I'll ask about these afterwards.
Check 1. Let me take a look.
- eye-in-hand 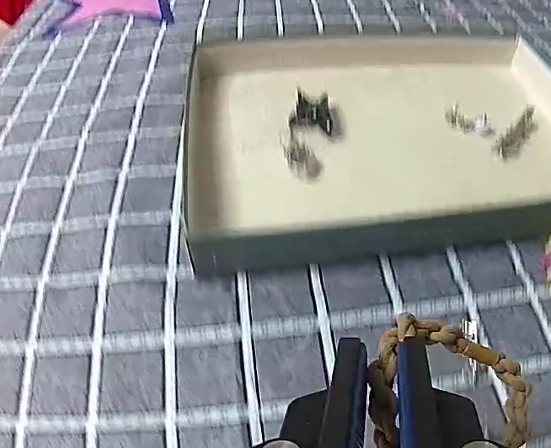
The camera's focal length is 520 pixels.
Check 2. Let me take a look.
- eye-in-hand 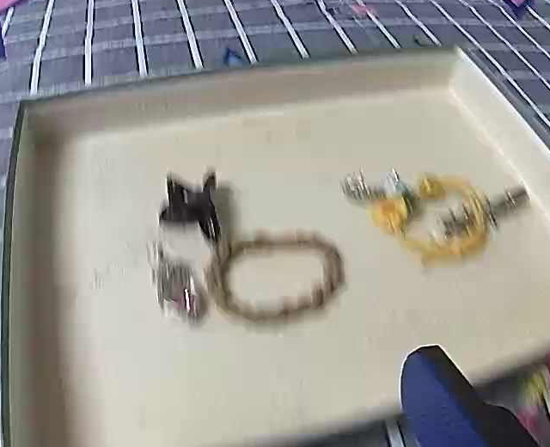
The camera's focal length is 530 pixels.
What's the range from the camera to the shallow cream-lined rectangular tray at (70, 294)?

~20.5cm.

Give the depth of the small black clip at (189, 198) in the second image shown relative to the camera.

~23.3cm.

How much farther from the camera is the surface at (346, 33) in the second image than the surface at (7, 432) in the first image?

14.3cm.

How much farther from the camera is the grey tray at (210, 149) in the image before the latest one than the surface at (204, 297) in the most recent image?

14.2cm.

